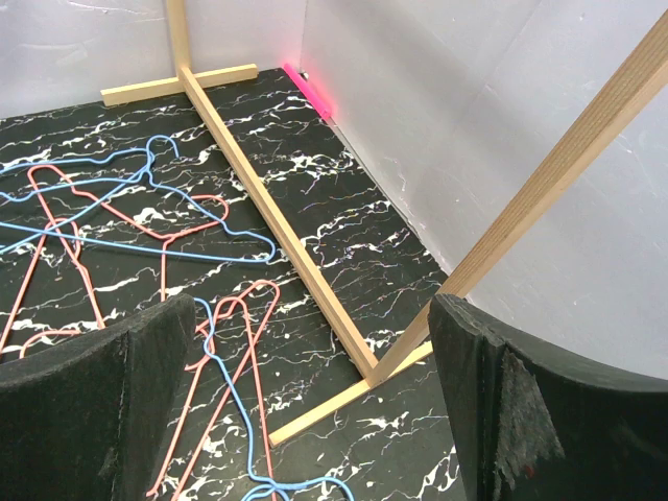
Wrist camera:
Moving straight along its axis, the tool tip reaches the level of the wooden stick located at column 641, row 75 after 2.4 inches.
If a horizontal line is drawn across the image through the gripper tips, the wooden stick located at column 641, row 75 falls above it.
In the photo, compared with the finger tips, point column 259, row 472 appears lower.
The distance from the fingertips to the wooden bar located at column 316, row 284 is 14.4 inches.
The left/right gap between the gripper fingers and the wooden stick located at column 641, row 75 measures 4.8 inches right.
